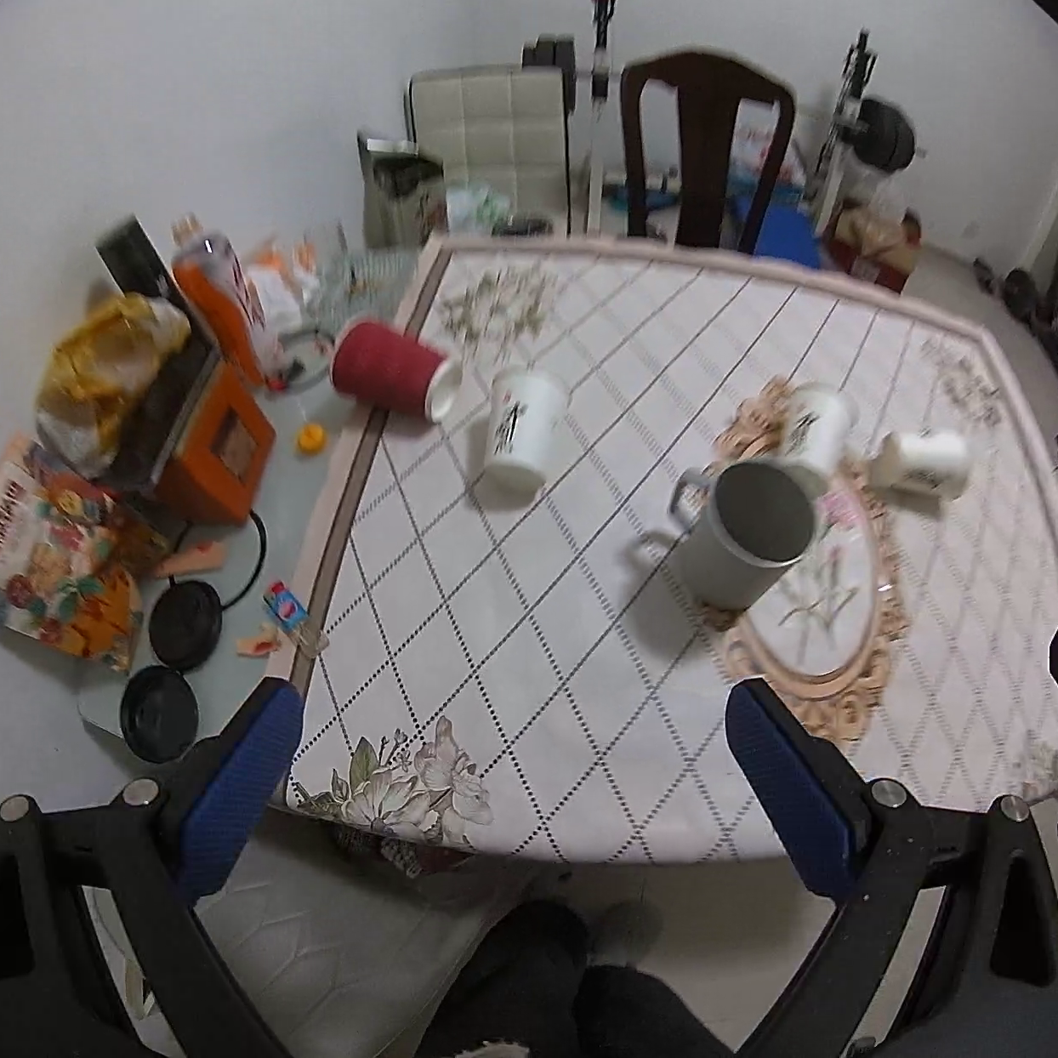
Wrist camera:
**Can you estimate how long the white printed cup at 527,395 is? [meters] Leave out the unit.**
0.105

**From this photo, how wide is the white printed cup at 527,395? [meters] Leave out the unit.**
0.055

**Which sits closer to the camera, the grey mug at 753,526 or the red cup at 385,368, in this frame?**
grey mug

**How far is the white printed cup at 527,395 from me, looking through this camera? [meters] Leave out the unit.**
0.435

